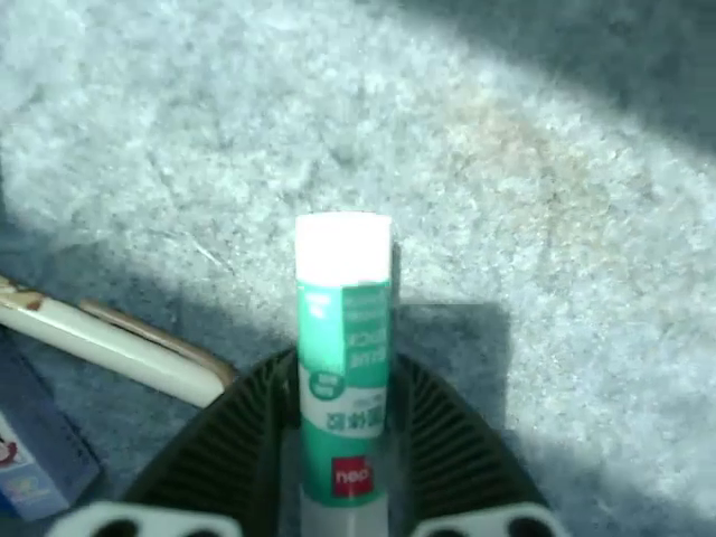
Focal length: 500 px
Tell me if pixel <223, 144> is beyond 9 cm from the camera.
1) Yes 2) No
1)
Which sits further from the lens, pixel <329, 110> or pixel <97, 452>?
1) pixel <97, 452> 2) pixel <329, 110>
1)
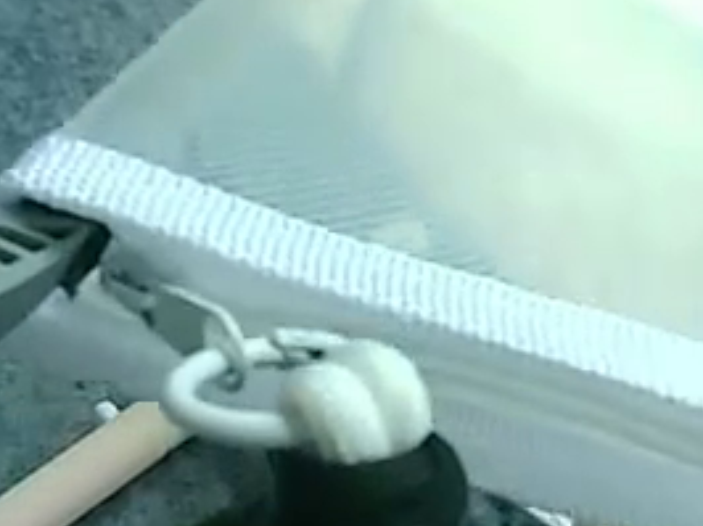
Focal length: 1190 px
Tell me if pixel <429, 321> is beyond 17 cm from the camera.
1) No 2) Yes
1)
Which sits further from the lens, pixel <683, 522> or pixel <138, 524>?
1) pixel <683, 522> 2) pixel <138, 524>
2)
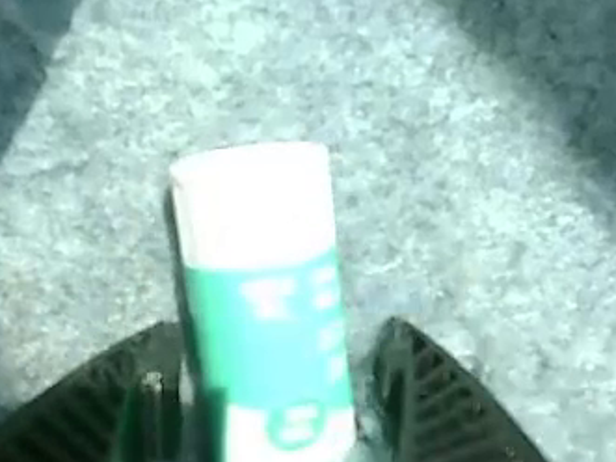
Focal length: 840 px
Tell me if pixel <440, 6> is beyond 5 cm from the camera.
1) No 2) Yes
2)
